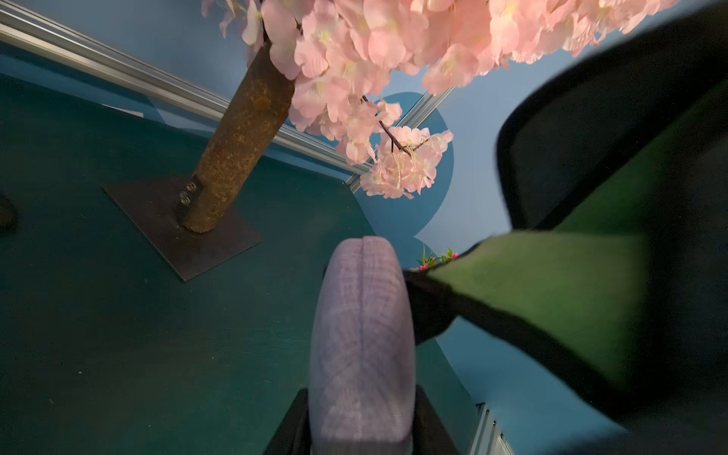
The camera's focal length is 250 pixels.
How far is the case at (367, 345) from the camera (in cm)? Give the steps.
Real size: about 3.2 cm
Edge pixels: (310, 345), (415, 345)
Apparent size = 415 - 310 = 105 px
Distance from the camera = focal length * real size / apparent size = 250 * 3.2 / 105 = 7.6 cm
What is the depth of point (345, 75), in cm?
18.5
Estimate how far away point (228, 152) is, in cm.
27.2
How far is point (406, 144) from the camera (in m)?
0.332
